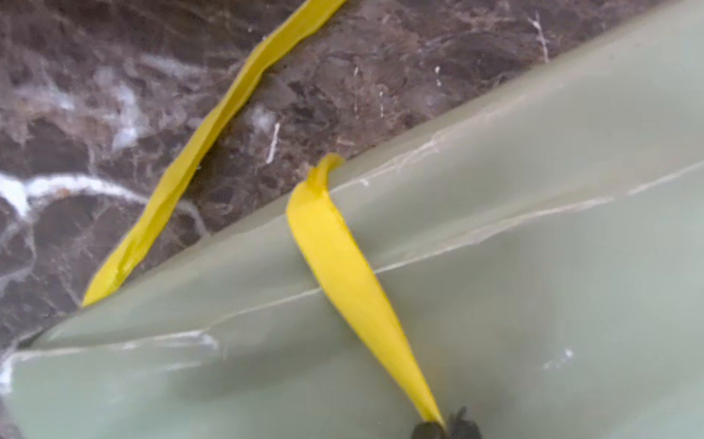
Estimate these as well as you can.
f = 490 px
Range to pixel (x=154, y=387)? (Unit: centimeters) Roughly is fine. Tell me briefly. That's 11 cm.
Calculate the distance from pixel (x=369, y=386) to pixel (x=245, y=288). (Unit: centimeters) Roughly is fine. Tell me briefly. Roughly 3 cm in a straight line.
pixel (x=245, y=288) further than 20 cm from cam
Yes or no? no
